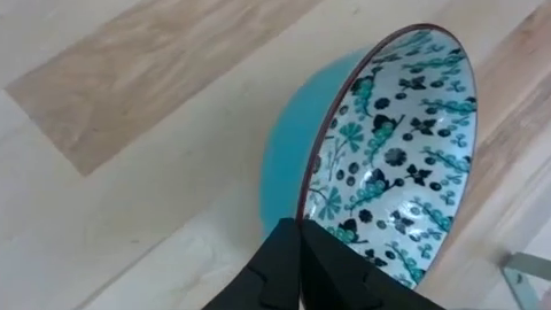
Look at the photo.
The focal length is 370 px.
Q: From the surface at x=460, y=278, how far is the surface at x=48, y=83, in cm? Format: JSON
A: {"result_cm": 25.8}
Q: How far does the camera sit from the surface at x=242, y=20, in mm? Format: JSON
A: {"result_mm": 182}
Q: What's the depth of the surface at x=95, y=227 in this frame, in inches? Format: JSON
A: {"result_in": 6.2}
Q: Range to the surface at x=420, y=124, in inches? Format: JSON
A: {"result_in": 6.8}
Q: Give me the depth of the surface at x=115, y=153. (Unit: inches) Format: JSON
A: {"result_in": 6.3}
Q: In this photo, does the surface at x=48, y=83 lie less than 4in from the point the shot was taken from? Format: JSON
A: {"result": false}
